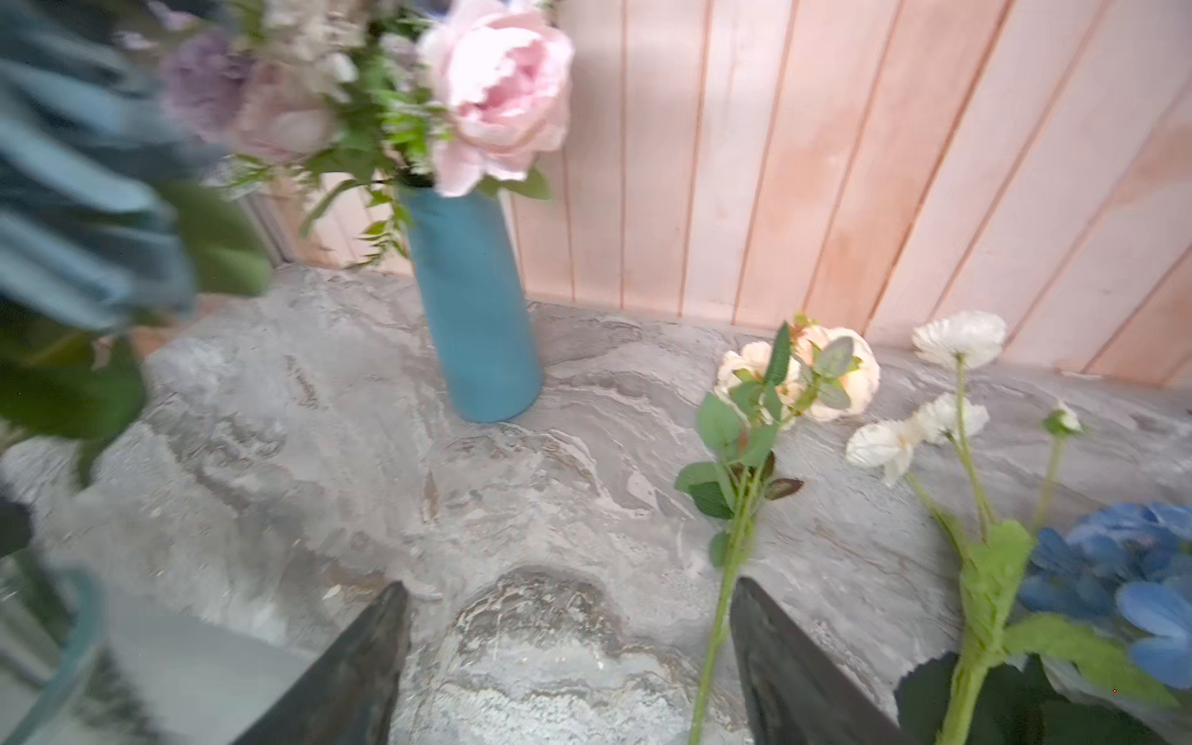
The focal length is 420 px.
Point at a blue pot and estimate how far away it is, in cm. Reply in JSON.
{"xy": [465, 270], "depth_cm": 31.0}
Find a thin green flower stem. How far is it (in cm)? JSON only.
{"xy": [1045, 498], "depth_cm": 31.5}
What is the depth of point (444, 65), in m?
0.142
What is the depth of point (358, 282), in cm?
64.5
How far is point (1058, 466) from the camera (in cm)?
33.0
